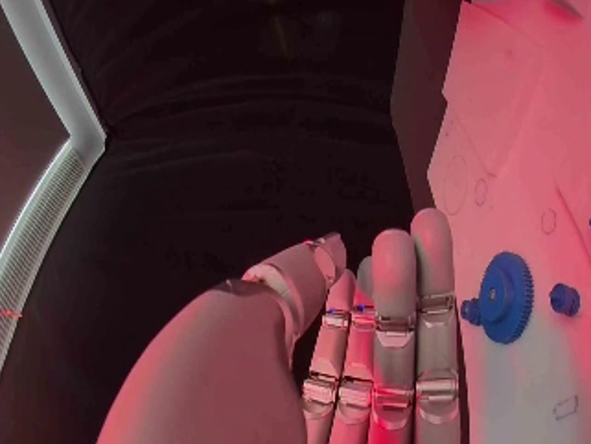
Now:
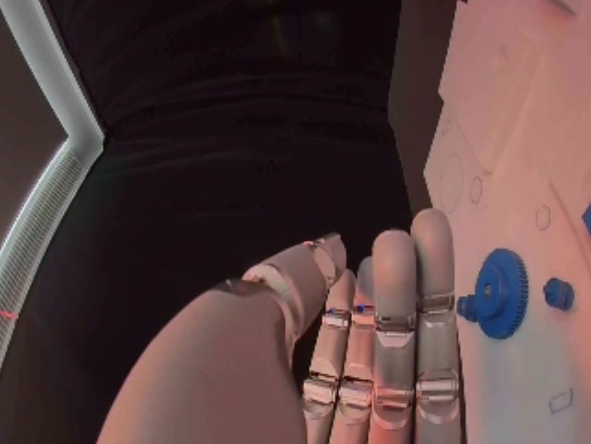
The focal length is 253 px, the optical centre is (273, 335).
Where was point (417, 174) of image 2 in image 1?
[420, 175]
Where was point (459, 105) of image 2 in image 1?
[463, 107]
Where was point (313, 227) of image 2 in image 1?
[315, 226]
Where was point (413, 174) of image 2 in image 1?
[416, 175]
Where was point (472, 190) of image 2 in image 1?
[476, 192]
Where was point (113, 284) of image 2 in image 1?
[114, 284]
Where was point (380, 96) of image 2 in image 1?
[382, 97]
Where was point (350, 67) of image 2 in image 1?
[353, 67]
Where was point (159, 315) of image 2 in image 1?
[160, 316]
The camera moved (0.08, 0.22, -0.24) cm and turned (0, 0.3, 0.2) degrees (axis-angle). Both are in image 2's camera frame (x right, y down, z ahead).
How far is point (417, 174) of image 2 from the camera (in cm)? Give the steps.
Match in image 1: (420, 175)
Lens distortion: too large to triangulate
Estimated depth ≈ 35.8 cm
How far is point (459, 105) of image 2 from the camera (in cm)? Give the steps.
Match in image 1: (463, 107)
Lens distortion: too large to triangulate
Estimated depth ≈ 19.0 cm
